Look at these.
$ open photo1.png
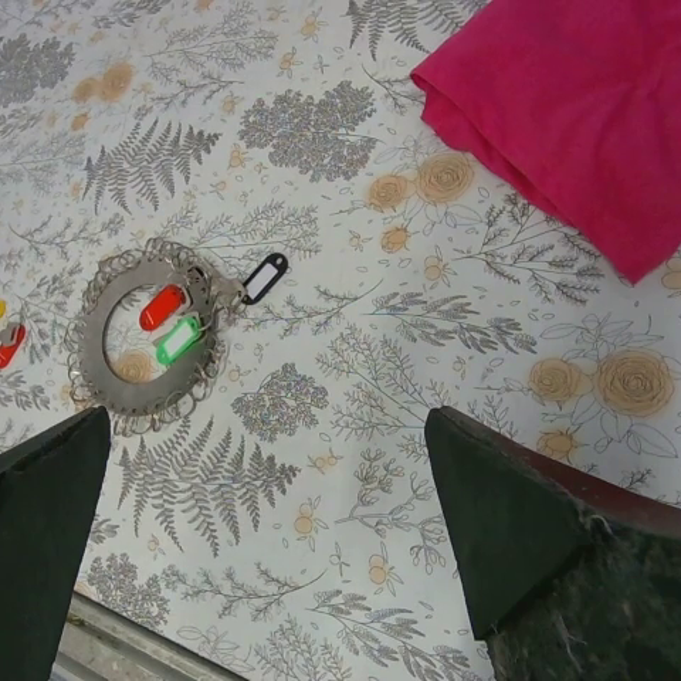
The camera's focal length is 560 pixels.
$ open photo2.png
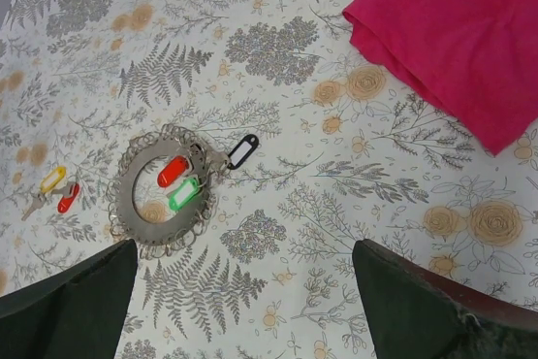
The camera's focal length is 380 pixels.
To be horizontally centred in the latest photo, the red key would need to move right.
